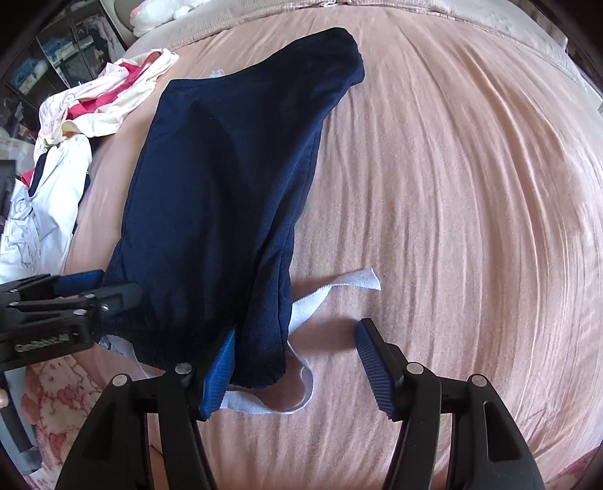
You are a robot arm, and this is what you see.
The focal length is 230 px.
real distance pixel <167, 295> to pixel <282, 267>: 0.088 metres
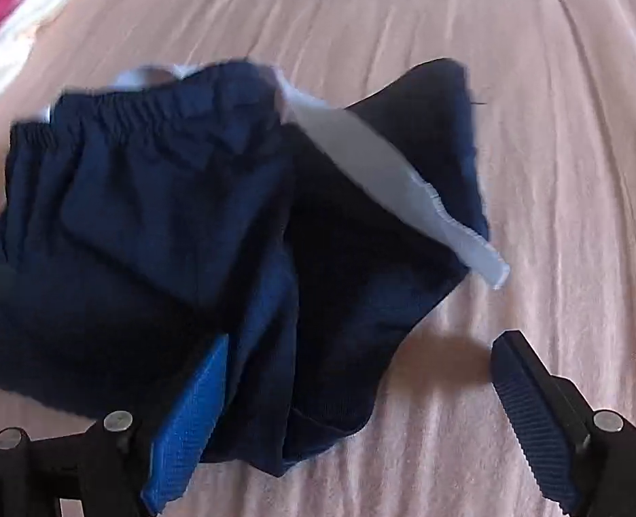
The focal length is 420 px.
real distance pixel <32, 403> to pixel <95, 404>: 0.050 metres
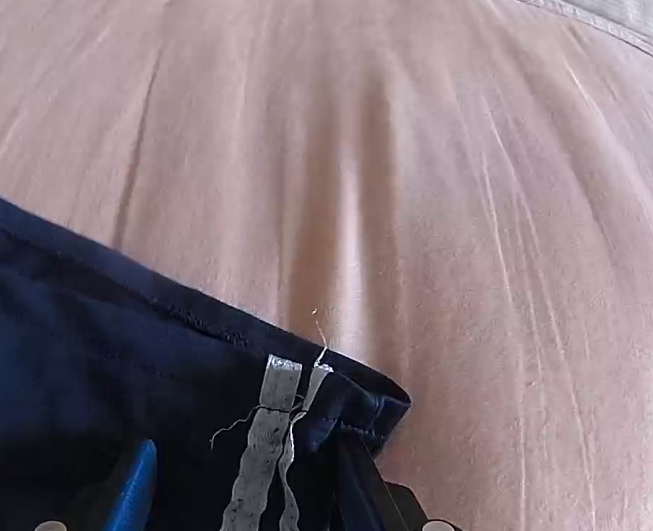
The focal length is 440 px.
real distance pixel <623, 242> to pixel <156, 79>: 0.292 metres
